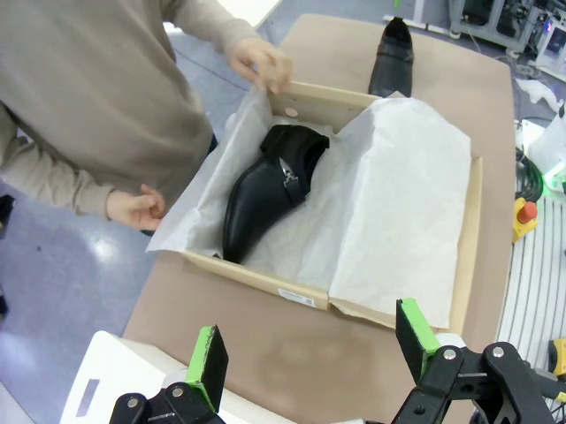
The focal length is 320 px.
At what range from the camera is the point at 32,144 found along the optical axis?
16.83 inches

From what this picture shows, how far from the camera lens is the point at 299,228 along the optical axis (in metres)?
0.54

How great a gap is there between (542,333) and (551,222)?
0.920 feet

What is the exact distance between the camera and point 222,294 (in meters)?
0.51

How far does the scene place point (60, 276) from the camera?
1616 mm

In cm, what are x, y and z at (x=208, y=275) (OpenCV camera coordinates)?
(-12.8, 9.9, 53.0)

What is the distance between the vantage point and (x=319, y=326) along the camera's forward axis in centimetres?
47.5

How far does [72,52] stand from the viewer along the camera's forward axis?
0.35 metres

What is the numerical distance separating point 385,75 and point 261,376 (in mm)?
599

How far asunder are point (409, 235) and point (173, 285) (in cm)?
39.7

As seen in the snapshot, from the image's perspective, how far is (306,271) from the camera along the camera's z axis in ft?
1.64

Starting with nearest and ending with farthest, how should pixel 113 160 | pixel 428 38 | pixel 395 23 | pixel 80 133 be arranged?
pixel 80 133
pixel 113 160
pixel 395 23
pixel 428 38

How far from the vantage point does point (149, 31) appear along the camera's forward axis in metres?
0.45

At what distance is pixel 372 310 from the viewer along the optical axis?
38.5cm

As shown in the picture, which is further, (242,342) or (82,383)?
(242,342)

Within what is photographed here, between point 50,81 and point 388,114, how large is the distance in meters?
0.52

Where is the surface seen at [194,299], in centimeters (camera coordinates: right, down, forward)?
(-15.1, 14.0, 51.6)

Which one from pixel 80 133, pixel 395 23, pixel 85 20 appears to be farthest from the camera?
pixel 395 23

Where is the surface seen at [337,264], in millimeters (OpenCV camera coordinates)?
(66, 58, 384)

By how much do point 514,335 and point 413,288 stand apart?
361 mm

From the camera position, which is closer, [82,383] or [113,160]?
[82,383]

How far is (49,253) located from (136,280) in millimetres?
757

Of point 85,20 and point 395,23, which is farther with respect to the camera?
point 395,23
